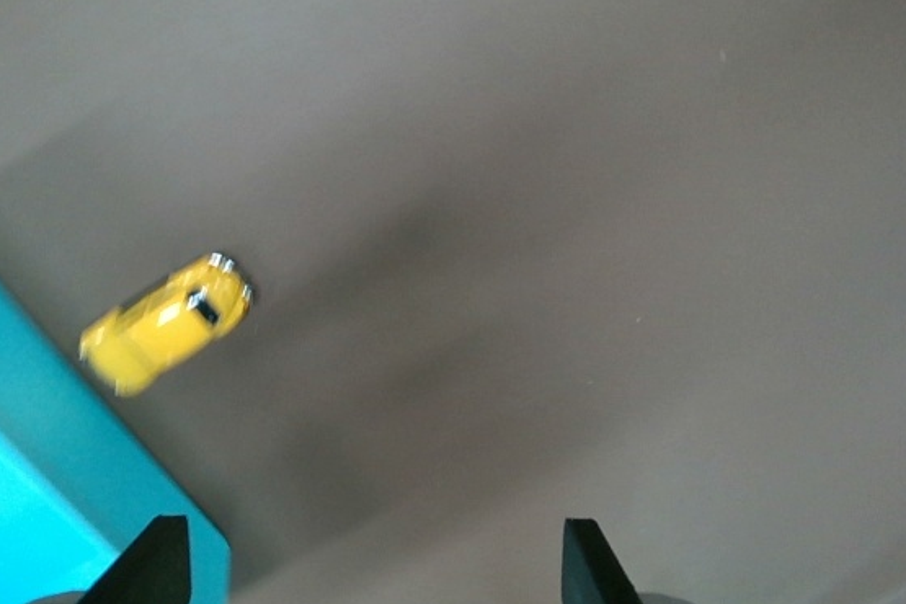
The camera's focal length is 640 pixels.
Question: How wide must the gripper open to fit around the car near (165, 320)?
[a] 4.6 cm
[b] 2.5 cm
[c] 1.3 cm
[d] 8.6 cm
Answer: a

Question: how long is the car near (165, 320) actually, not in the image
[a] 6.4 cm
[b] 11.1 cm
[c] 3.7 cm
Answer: b

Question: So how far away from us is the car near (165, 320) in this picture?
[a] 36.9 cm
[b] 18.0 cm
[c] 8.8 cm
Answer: a

